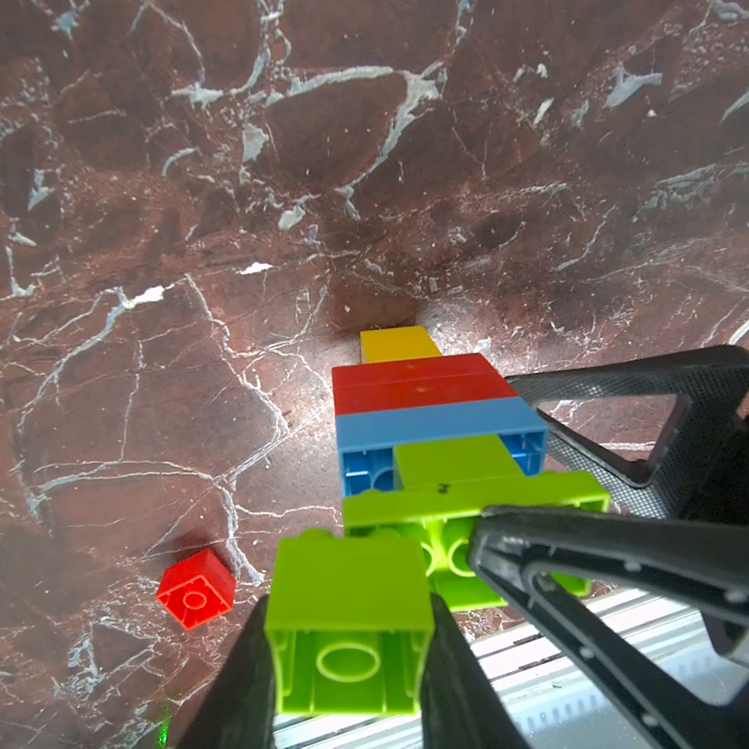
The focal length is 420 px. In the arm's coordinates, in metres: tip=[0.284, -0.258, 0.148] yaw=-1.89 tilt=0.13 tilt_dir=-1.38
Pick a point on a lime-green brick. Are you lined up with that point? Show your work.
Lime-green brick: at (350, 583)
Spot straight below the gripper: (350, 611)
Error right in the image ~ -0.001 m
Error up in the image ~ 0.015 m
Image right, in the arm's axes = (cos(yaw), sin(yaw)) = (cos(-1.89), sin(-1.89)) = (-0.314, -0.949)
Image up, in the arm's axes = (-sin(yaw), cos(yaw)) = (0.949, -0.314)
Move = error right * image right + error up * image up = -0.001 * (-0.314, -0.949) + 0.015 * (0.949, -0.314) = (0.015, -0.004) m
New position = tip + move = (0.284, -0.258) + (0.015, -0.004) = (0.299, -0.262) m
Distance to move = sqrt(0.015**2 + (-0.004)**2) = 0.016 m
Lined up (within 0.02 m)? 0.016 < 0.02, so yes
